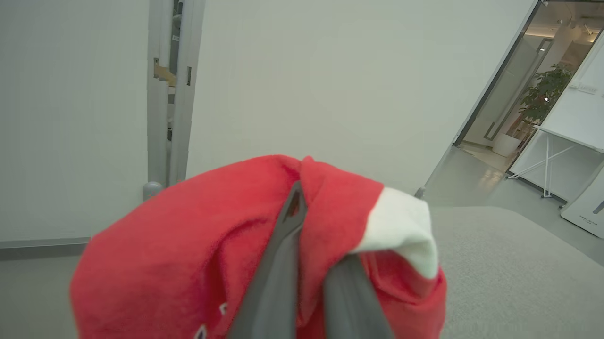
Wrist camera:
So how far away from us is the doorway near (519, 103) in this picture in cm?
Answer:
About 340.1 cm.
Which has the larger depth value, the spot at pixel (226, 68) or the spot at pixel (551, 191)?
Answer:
The spot at pixel (551, 191).
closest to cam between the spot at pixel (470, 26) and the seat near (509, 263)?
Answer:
The seat near (509, 263).
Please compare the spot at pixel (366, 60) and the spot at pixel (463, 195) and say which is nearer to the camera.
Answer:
The spot at pixel (366, 60).
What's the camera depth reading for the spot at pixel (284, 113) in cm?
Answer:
About 54.2 cm.
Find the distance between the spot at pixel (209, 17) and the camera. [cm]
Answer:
About 39.3 cm.
